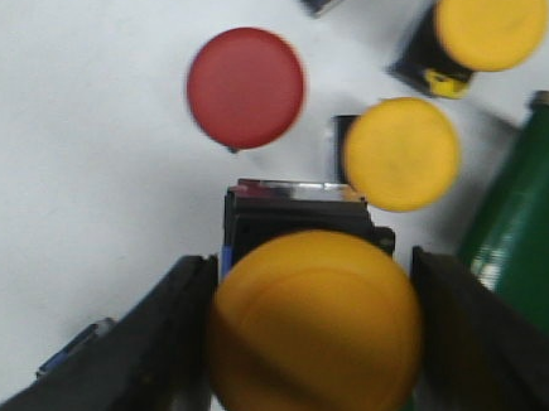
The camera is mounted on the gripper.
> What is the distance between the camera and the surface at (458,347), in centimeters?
Close to 9.7 centimeters.
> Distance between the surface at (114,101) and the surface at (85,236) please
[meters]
Estimated: 0.058 meters.
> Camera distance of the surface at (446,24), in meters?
0.199 meters, roughly.
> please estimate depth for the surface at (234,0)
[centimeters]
I'd estimate 26.4 centimeters.
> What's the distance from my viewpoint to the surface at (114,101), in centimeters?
Roughly 26.5 centimeters.
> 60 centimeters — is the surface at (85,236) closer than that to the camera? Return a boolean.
True
